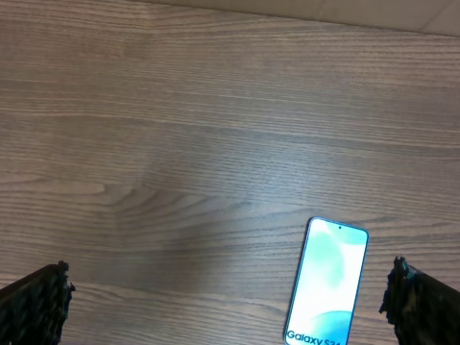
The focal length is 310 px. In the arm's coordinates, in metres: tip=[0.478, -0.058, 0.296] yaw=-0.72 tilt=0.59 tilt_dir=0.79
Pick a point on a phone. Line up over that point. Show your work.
Phone: at (327, 282)
Going straight down, the gripper lands at: (206, 230)
Error right in the picture ≈ 0.148 m
Error up in the picture ≈ -0.061 m
Picture right, in the arm's axes = (cos(yaw), sin(yaw)) = (cos(-0.72), sin(-0.72)) = (0.752, -0.659)
Picture up, in the arm's axes = (-sin(yaw), cos(yaw)) = (0.659, 0.752)
Move = error right × picture right + error up × picture up = 0.148 × (0.752, -0.659) + (-0.061) × (0.659, 0.752) = (0.071, -0.143) m
New position = tip + move = (0.478, -0.058) + (0.071, -0.143) = (0.549, -0.201) m
Distance to move = √(0.071² + (-0.143)²) = 0.160 m
Lined up before moving (within 0.02 m)? 0.160 ≥ 0.02, so no
